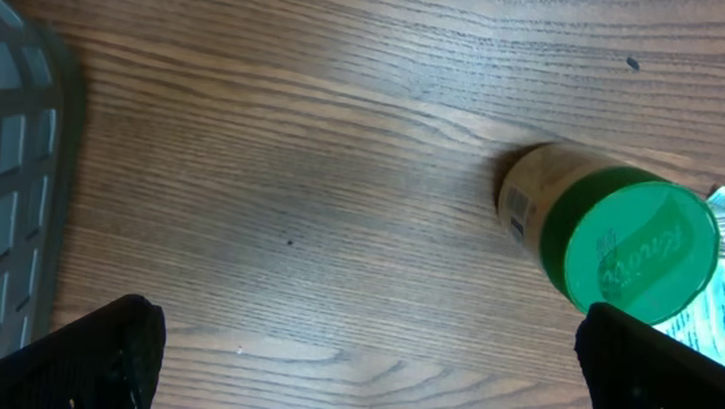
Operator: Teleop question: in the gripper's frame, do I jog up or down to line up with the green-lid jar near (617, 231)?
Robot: down
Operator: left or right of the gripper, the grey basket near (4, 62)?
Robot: left
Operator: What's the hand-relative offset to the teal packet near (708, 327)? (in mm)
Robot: right: 198; down: 121; forward: 114
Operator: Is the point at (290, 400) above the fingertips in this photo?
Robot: no
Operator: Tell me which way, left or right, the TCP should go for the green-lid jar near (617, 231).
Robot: right
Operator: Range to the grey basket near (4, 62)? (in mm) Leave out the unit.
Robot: 159
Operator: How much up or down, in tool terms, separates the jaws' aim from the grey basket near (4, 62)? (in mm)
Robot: up: 37
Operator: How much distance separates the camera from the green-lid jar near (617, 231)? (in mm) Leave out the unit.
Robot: 175
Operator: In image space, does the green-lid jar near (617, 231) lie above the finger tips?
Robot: yes
